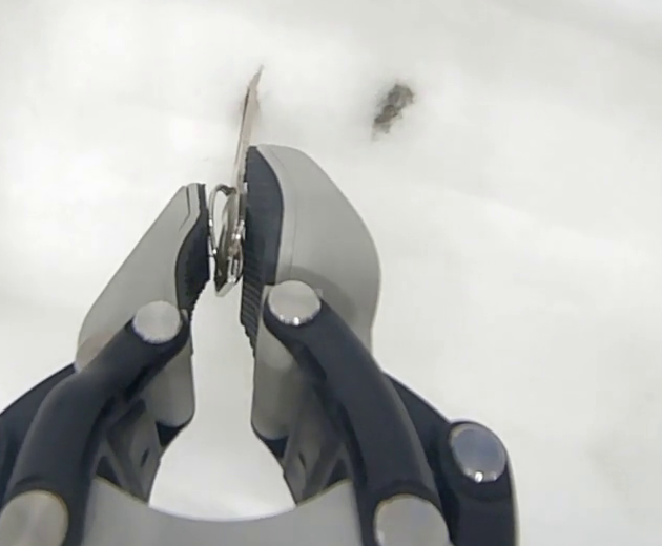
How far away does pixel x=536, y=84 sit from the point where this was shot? I'd estimate 6.0 inches.
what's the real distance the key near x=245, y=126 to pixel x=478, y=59 Roughly 2.9 inches in a straight line.
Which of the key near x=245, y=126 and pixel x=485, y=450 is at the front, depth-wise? Closer: pixel x=485, y=450
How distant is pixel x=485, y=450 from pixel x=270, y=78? Around 4.5 inches.
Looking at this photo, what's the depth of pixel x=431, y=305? Maybe 7.0 inches.
